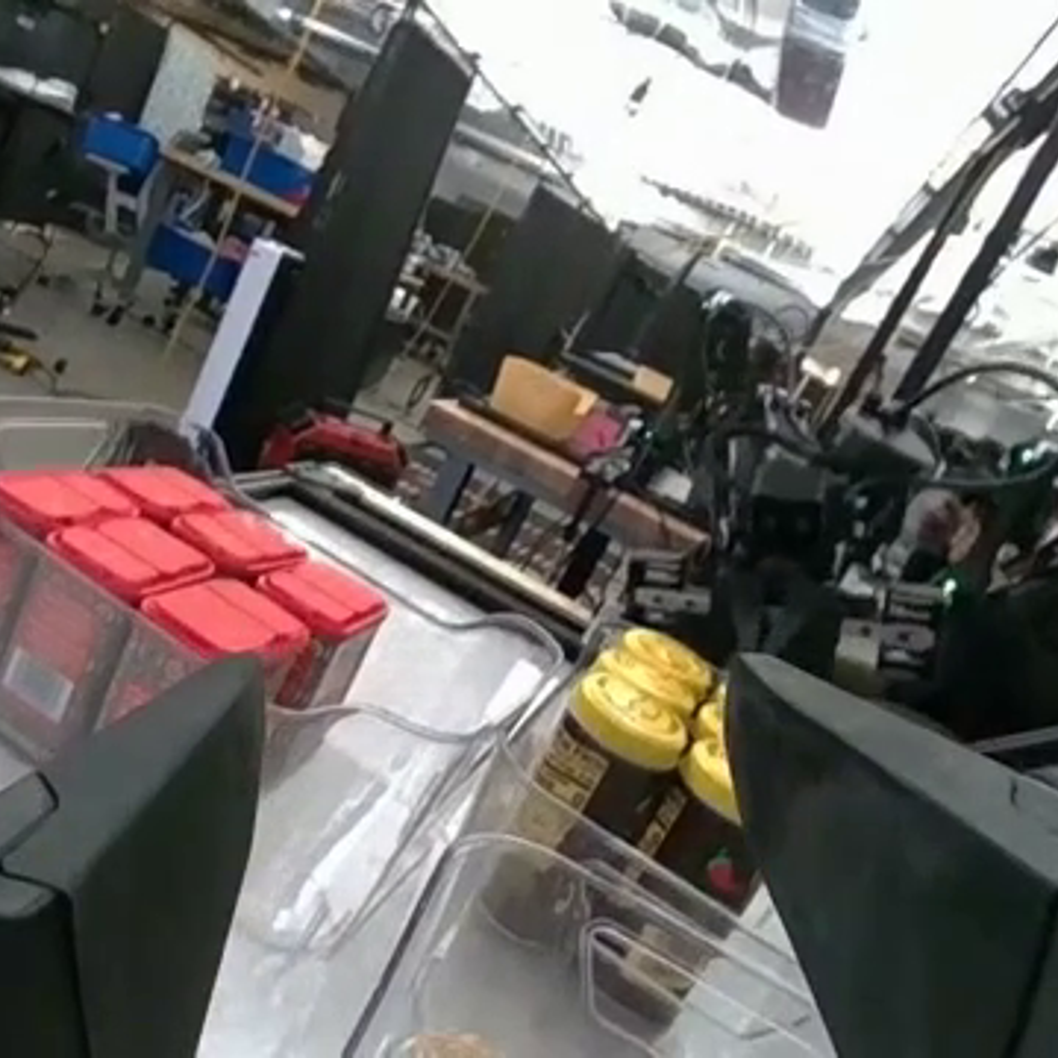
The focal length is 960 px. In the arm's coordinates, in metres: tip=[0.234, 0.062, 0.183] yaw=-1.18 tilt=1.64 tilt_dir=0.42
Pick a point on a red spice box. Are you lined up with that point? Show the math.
Red spice box: at (22, 504)
Spot straight below the gripper: below the picture
Error right in the picture ≈ -0.136 m
Error up in the picture ≈ 0.266 m
Picture right, in the arm's axes = (cos(yaw), sin(yaw)) = (cos(-1.18), sin(-1.18)) = (0.381, -0.925)
Picture up, in the arm's axes = (-sin(yaw), cos(yaw)) = (0.925, 0.381)
Move = error right × picture right + error up × picture up = -0.136 × (0.381, -0.925) + 0.266 × (0.925, 0.381) = (0.194, 0.227) m
New position = tip + move = (0.234, 0.062) + (0.194, 0.227) = (0.428, 0.289) m
Length of the move = √(0.194² + 0.227²) = 0.299 m
Lined up (within 0.02 m)? 0.299 ≥ 0.02, so no
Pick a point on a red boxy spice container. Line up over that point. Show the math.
Red boxy spice container: at (336, 603)
Spot straight below the gripper: below the picture
Error right in the picture ≈ -0.004 m
Error up in the picture ≈ 0.301 m
Picture right, in the arm's axes = (cos(yaw), sin(yaw)) = (cos(-1.18), sin(-1.18)) = (0.381, -0.925)
Picture up, in the arm's axes = (-sin(yaw), cos(yaw)) = (0.925, 0.381)
Move = error right × picture right + error up × picture up = -0.004 × (0.381, -0.925) + 0.301 × (0.925, 0.381) = (0.277, 0.118) m
New position = tip + move = (0.234, 0.062) + (0.277, 0.118) = (0.511, 0.180) m
Length of the move = √(0.277² + 0.118²) = 0.301 m
Lined up already (within 0.02 m)? 0.301 ≥ 0.02, so no
